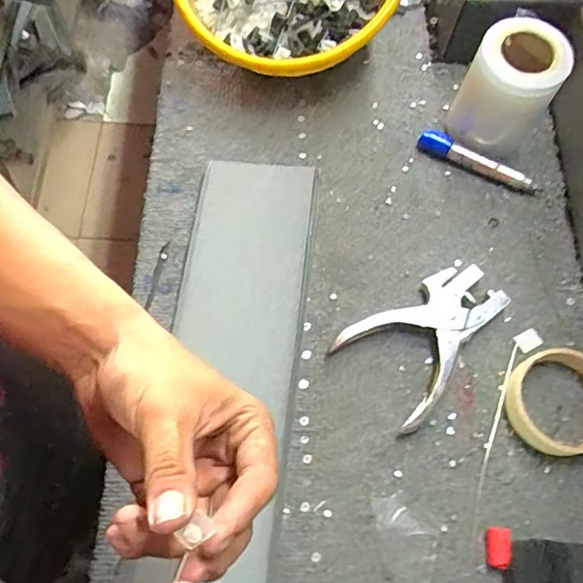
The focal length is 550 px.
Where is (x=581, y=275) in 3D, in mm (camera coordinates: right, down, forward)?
(270, -15, 518)

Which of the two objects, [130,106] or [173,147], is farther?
[130,106]

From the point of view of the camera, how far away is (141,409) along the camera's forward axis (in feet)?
0.858

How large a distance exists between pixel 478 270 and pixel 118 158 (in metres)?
1.384

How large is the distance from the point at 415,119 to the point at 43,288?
41.1 centimetres

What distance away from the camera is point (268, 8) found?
1.884 ft

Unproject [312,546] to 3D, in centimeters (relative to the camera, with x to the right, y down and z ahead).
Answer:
(1.6, 19.6, 41.6)

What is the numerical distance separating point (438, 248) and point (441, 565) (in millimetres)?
270

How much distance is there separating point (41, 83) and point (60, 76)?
0.188 feet

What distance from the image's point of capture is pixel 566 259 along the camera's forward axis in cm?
52.4

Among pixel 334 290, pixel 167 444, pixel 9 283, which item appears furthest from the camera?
pixel 334 290

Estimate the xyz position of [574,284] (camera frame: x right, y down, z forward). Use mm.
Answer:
(261, -6, 512)

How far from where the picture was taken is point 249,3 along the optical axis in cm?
57.8

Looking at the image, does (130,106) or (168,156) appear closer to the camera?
(168,156)

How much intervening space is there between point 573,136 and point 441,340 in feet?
0.820

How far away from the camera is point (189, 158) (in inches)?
21.43

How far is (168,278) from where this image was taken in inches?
19.65

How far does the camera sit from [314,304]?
496 mm

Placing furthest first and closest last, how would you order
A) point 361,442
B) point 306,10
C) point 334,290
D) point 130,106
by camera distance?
point 130,106 → point 306,10 → point 334,290 → point 361,442

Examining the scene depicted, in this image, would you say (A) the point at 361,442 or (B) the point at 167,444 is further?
(A) the point at 361,442

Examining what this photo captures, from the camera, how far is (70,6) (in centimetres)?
177.3

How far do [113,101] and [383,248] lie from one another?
1528 mm

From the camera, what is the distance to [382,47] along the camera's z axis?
1.948 ft
